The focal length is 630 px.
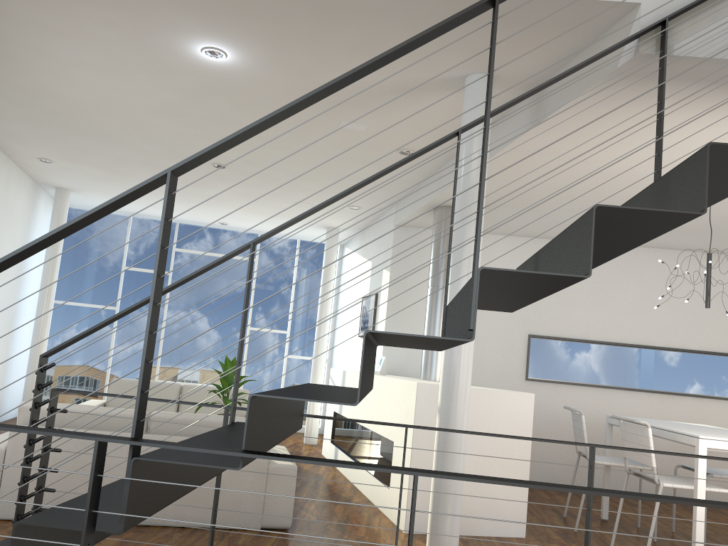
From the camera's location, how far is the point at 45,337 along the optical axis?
6.34 m

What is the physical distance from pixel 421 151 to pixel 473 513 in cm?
227

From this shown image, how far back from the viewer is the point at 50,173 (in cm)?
595

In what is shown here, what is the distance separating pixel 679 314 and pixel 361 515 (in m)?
3.48

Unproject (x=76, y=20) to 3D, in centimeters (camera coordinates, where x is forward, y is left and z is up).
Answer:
(300, 137, 128)

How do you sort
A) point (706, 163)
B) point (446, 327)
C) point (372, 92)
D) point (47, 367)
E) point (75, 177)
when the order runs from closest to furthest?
point (706, 163), point (446, 327), point (47, 367), point (372, 92), point (75, 177)

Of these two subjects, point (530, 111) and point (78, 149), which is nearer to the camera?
point (530, 111)

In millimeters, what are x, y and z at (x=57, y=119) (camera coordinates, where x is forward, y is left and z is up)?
(4427, 2155, 1192)

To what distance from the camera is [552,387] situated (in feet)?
18.2

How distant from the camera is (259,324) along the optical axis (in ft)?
25.8

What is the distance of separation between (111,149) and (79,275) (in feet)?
9.63

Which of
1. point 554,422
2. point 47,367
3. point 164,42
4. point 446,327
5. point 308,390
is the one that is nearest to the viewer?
point 308,390

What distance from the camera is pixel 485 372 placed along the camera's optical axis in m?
5.59

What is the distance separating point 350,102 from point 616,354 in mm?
3493

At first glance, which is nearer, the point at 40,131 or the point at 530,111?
the point at 530,111

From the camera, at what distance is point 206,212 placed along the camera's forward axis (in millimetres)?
6993

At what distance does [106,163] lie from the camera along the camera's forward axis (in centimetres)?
542

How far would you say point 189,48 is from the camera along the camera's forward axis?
317 cm

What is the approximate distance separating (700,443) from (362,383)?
7.97 feet

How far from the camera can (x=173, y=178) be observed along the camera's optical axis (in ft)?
4.95

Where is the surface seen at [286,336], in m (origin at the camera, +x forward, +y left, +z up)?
(7.93, 0.98, -0.59)

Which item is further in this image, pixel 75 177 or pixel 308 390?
pixel 75 177

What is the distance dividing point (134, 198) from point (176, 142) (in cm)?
337
